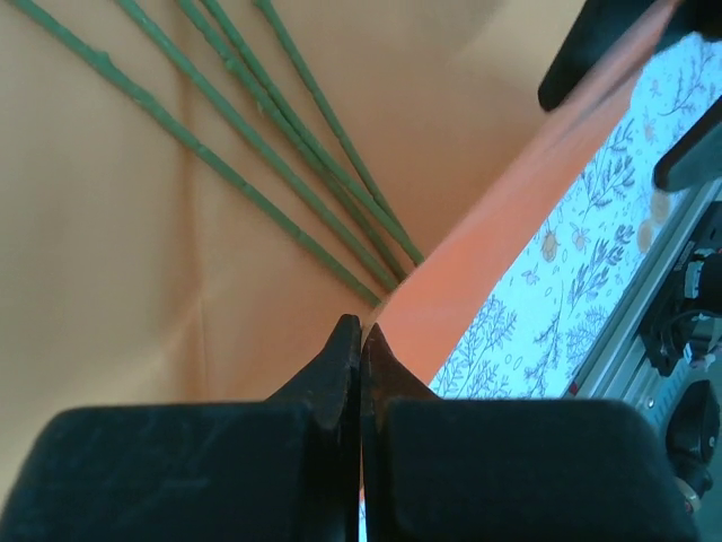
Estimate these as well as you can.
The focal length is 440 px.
What's the sideways direction that gets the gripper clear of the green stems at [282, 125]?
Right
With the paper at [113, 282] as the goal, is the required motion of the green stems at [282, 125] to the left or to the right in the image?
Left
Within the camera frame, is the paper at [113, 282] situated up or down from the green stems at [282, 125]?
Down
